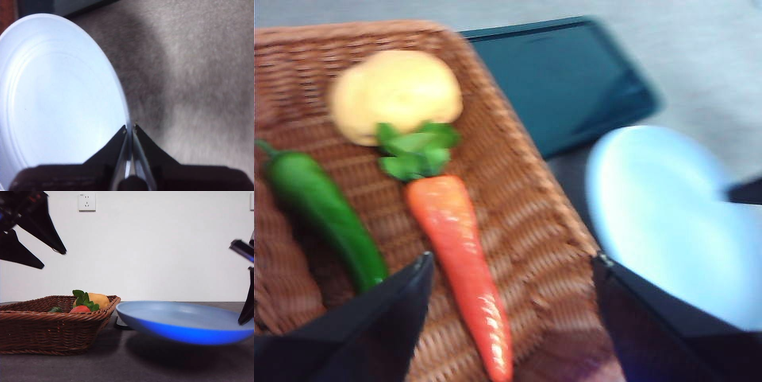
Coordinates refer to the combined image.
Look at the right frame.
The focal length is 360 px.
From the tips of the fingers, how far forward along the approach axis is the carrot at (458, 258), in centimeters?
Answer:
9.1
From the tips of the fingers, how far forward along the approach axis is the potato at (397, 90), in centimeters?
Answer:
13.5
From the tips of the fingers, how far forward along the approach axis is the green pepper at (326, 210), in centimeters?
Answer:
8.7
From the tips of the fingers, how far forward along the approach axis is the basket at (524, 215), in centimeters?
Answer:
13.4
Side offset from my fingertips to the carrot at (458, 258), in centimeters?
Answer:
left by 3.6
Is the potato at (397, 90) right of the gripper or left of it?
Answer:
left
